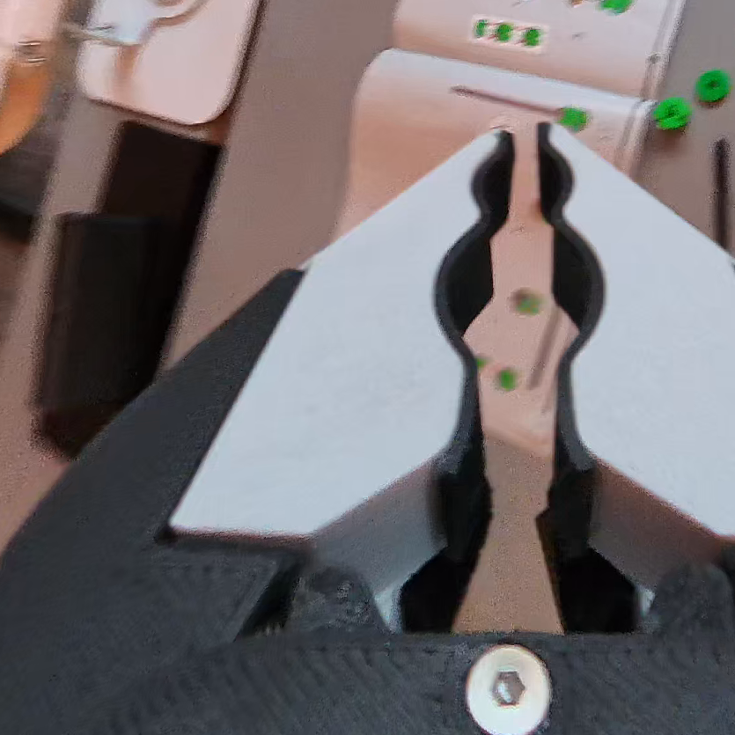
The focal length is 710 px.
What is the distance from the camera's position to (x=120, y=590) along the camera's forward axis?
0.239 ft

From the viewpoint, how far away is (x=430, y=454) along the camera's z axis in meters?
0.076

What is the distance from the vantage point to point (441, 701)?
0.057 metres

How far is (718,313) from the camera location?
81 mm

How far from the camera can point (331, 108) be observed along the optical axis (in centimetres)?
45.5

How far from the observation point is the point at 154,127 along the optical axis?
554 millimetres

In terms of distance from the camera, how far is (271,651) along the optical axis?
6.2cm

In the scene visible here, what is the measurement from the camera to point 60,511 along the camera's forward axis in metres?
0.080

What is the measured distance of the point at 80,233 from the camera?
0.515 metres
